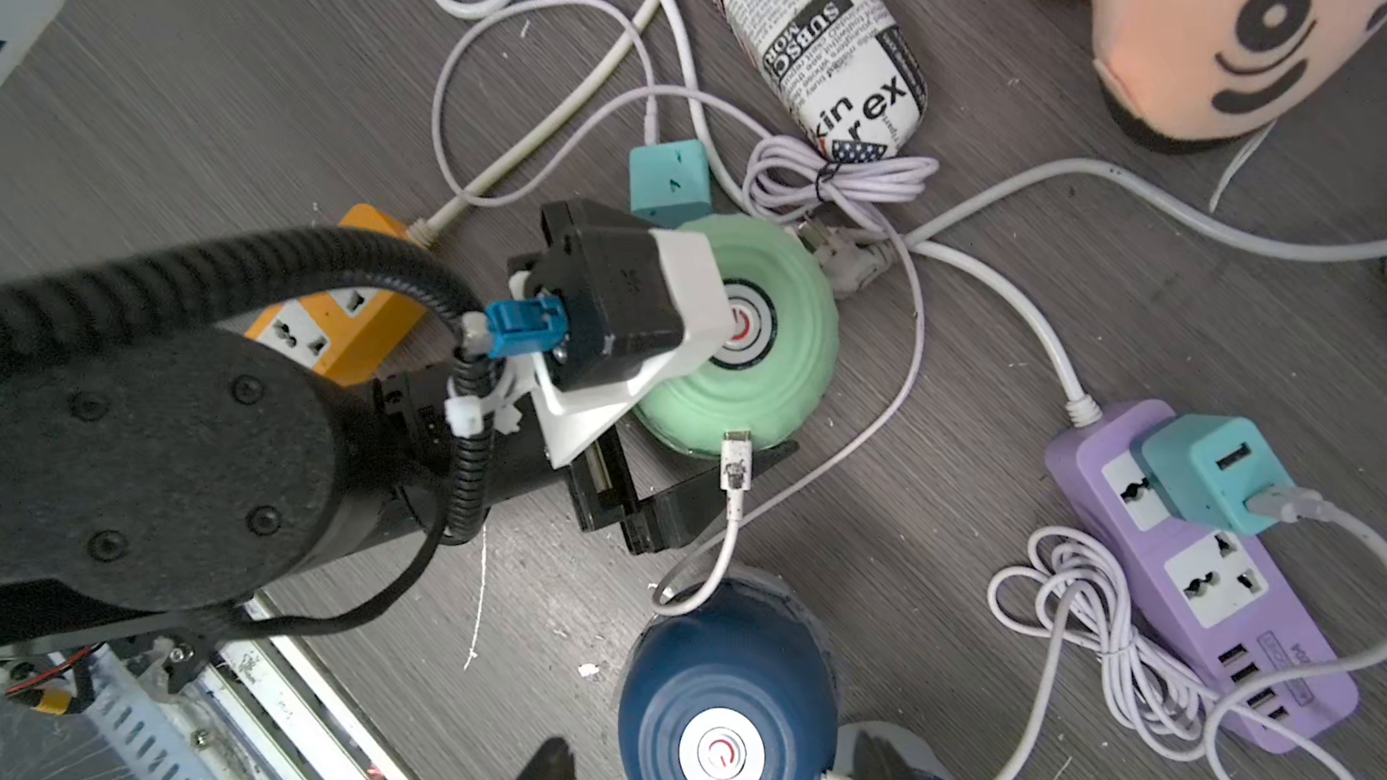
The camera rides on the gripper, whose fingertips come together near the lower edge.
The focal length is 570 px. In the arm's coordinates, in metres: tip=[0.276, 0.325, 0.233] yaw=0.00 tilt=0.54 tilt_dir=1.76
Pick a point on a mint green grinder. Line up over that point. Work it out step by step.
Mint green grinder: at (775, 352)
Where the gripper would land: (763, 600)
Gap right in the picture ≈ 0.006 m
Gap up in the picture ≈ 0.086 m
Picture right, in the arm's axes = (cos(yaw), sin(yaw)) = (cos(0.00), sin(0.00)) = (1.000, 0.000)
Picture up, in the arm's axes = (-sin(yaw), cos(yaw)) = (0.000, 1.000)
Move = gap right · picture right + gap up · picture up = 0.006 · (1.000, 0.000) + 0.086 · (0.000, 1.000) = (0.006, 0.086) m
Target = tip + move = (0.276, 0.325) + (0.006, 0.086) = (0.282, 0.411) m
Distance to move = √(0.006² + 0.086²) = 0.086 m
Lined up before moving (within 0.02 m)? 0.086 ≥ 0.02, so no
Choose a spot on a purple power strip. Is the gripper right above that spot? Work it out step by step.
Purple power strip: at (1203, 581)
Where the gripper would land: (763, 600)
Gap right in the picture ≈ 0.201 m
Gap up in the picture ≈ 0.002 m
Picture right, in the arm's axes = (cos(yaw), sin(yaw)) = (cos(0.00), sin(0.00)) = (1.000, 0.000)
Picture up, in the arm's axes = (-sin(yaw), cos(yaw)) = (0.000, 1.000)
Move = gap right · picture right + gap up · picture up = 0.201 · (1.000, 0.000) + 0.002 · (0.000, 1.000) = (0.201, 0.002) m
Target = tip + move = (0.276, 0.325) + (0.201, 0.002) = (0.477, 0.327) m
Distance to move = √(0.201² + 0.002²) = 0.201 m
Lined up (within 0.02 m)? 0.201 ≥ 0.02, so no
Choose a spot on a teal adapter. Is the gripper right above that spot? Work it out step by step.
Teal adapter: at (1211, 466)
Where the gripper would land: (763, 600)
Gap right in the picture ≈ 0.174 m
Gap up in the picture ≈ 0.050 m
Picture right, in the arm's axes = (cos(yaw), sin(yaw)) = (cos(0.00), sin(0.00)) = (1.000, 0.000)
Picture up, in the arm's axes = (-sin(yaw), cos(yaw)) = (0.000, 1.000)
Move = gap right · picture right + gap up · picture up = 0.174 · (1.000, 0.000) + 0.050 · (0.000, 1.000) = (0.174, 0.050) m
Target = tip + move = (0.276, 0.325) + (0.174, 0.050) = (0.450, 0.375) m
Distance to move = √(0.174² + 0.050²) = 0.181 m
Lined up (within 0.02 m)? 0.181 ≥ 0.02, so no
